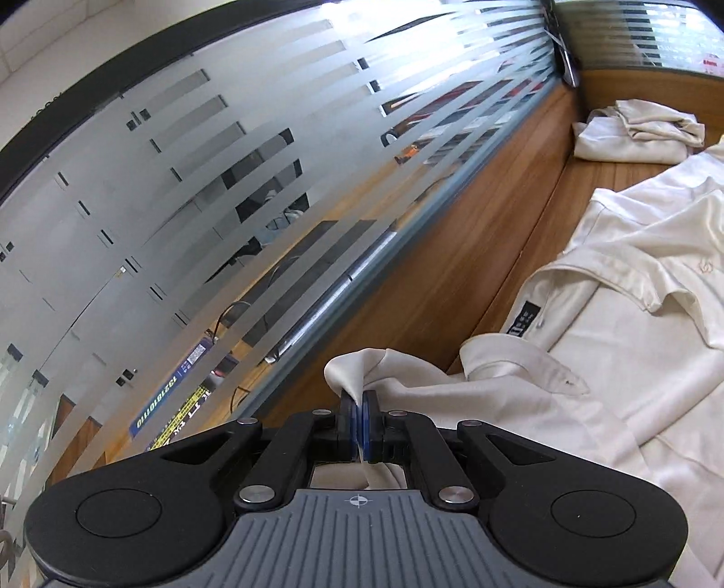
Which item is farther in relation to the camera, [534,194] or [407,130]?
[534,194]

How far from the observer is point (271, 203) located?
232 millimetres

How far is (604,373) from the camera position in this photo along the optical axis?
224mm

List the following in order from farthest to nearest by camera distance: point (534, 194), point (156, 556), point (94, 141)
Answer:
point (534, 194)
point (94, 141)
point (156, 556)

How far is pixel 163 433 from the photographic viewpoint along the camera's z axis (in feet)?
0.68

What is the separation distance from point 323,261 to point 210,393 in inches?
5.36

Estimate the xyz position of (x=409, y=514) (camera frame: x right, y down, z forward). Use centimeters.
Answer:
(0.9, 3.7, 5.4)

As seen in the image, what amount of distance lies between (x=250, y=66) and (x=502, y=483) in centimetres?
27.7

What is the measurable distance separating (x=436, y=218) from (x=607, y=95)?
2.114ft

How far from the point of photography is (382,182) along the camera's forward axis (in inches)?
11.43

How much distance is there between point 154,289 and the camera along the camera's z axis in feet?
0.63

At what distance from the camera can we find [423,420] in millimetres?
96

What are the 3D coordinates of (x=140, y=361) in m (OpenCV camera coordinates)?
(-0.149, 0.033, 0.192)

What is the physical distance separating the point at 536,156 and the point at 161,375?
557 mm

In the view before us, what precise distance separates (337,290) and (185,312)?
11.9 cm

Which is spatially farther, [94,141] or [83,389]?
[83,389]

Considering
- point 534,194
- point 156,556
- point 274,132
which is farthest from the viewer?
point 534,194

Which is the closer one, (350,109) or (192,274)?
(192,274)

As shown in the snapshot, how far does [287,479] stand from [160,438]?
205 millimetres

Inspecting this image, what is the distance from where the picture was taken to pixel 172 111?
6.63 inches

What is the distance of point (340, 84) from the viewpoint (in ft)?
0.79

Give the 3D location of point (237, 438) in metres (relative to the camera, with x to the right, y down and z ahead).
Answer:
(-0.033, 0.033, 0.080)

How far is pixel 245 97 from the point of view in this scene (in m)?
0.20
